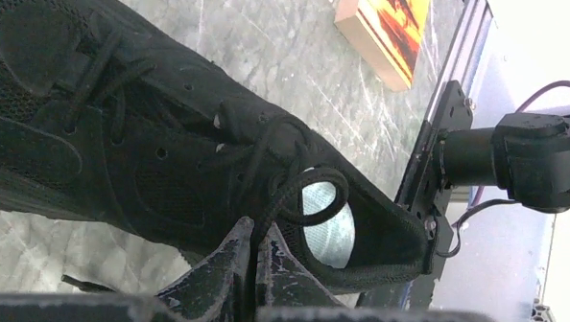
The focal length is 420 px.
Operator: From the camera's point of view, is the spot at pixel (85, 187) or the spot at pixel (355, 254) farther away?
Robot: The spot at pixel (355, 254) is further.
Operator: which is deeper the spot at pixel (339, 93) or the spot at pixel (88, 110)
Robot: The spot at pixel (339, 93) is the farther one.
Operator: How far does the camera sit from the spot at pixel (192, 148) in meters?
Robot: That's 0.151 m.
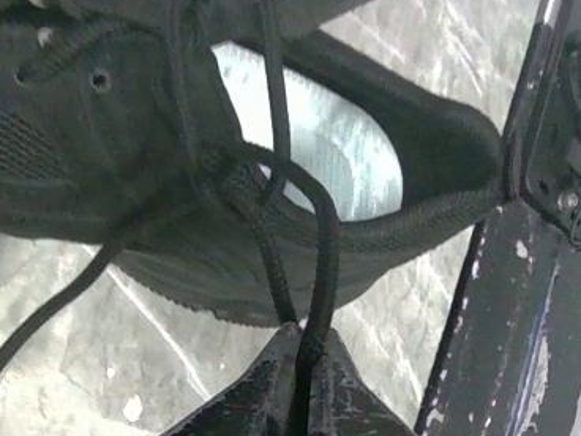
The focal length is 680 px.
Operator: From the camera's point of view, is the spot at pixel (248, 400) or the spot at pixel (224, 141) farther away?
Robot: The spot at pixel (224, 141) is further.
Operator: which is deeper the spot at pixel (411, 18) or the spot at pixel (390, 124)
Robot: The spot at pixel (411, 18) is the farther one.
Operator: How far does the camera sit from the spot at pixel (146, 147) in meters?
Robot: That's 0.157 m.
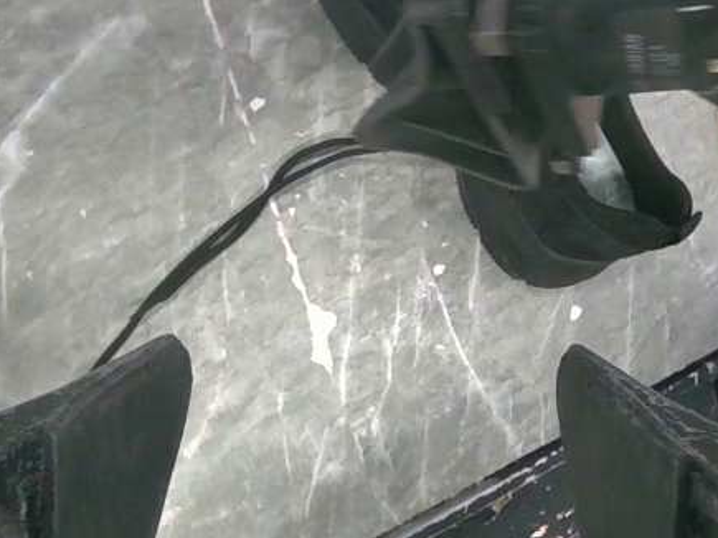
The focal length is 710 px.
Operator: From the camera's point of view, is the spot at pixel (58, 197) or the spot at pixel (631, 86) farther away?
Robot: The spot at pixel (58, 197) is further.
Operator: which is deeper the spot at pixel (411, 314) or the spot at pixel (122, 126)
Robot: The spot at pixel (411, 314) is the farther one.
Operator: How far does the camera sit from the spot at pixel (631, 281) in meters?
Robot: That's 0.485 m.
